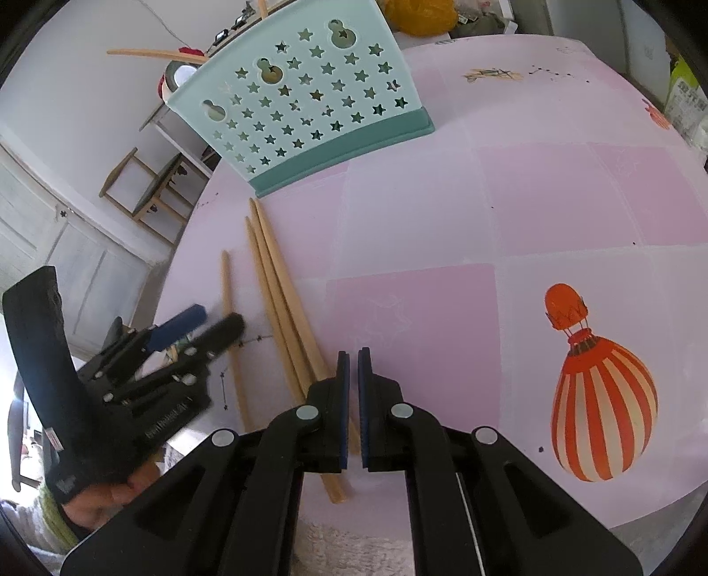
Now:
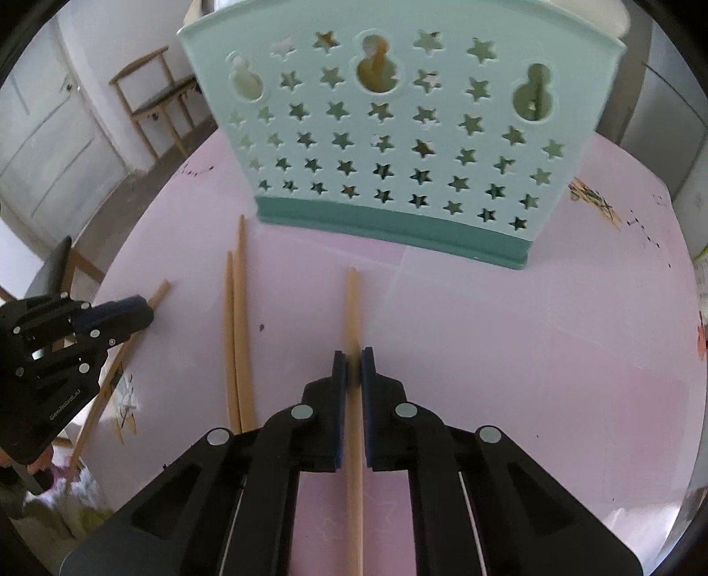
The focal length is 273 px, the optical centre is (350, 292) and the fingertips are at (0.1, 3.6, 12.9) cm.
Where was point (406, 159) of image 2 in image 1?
[313, 106]
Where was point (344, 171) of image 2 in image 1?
[288, 133]
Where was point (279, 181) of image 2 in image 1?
[258, 161]
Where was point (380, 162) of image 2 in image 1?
[302, 116]
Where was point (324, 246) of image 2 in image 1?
[301, 186]
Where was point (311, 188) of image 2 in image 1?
[277, 154]
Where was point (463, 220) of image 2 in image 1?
[369, 121]
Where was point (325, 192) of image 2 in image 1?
[285, 152]
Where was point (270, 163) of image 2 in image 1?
[248, 152]
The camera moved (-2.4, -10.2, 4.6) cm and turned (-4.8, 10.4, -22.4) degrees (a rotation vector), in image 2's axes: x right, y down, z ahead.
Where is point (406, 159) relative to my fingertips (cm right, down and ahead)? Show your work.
Match in image 1: (313, 106)
Lens distortion: too large to triangulate
Depth by eye ≈ 11.0 cm
Right of the camera ≈ 2.5 cm
Down from the camera ≈ -6.0 cm
From the fingertips = (right, down, depth) - fingertips = (2.5, -6.0, 11.0) - (0.1, 3.6, 12.9) = (2.4, -9.6, -1.9) cm
Between the fingers? no
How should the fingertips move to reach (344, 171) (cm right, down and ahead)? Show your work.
Match in image 1: (288, 133)
Lens distortion: too large to triangulate
Depth by eye ≈ 12.7 cm
Right of the camera ≈ -0.3 cm
Down from the camera ≈ -6.1 cm
From the fingertips = (right, down, depth) - fingertips = (-0.3, -6.1, 12.7) - (0.1, 3.6, 12.9) = (-0.4, -9.7, -0.2) cm
Between the fingers? no
